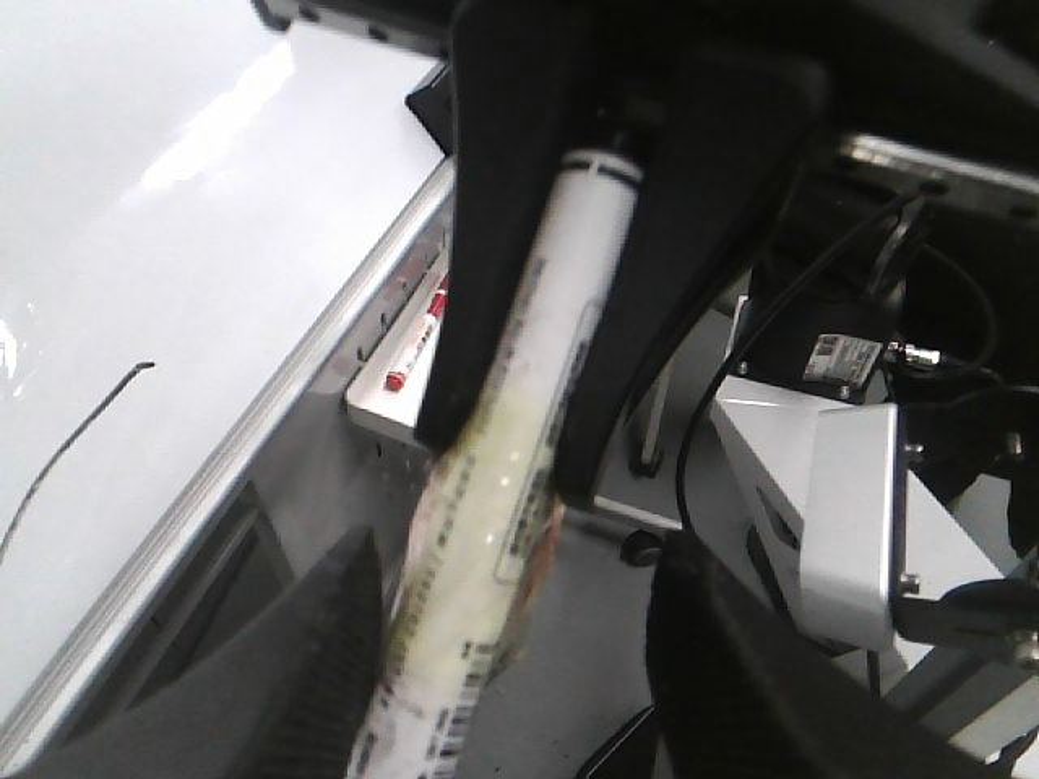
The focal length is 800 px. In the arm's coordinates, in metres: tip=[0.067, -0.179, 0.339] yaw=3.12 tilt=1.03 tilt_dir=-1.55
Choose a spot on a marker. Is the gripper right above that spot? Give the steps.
Marker: at (504, 486)
Going straight down, the gripper lands at: (517, 584)
Error right in the image ≈ -0.001 m
Error up in the image ≈ 0.007 m
Image right, in the arm's axes = (cos(yaw), sin(yaw)) = (cos(3.12), sin(3.12)) = (-1.000, 0.022)
Image up, in the arm's axes = (-sin(yaw), cos(yaw)) = (-0.022, -1.000)
Move = error right × image right + error up × image up = -0.001 × (-1.000, 0.022) + 0.007 × (-0.022, -1.000) = (0.001, -0.007) m
New position = tip + move = (0.067, -0.179) + (0.001, -0.007) = (0.068, -0.186) m
Length of the move = √(0.001² + (-0.007)²) = 0.007 m
Lined up (within 0.02 m)? 0.007 < 0.02, so yes
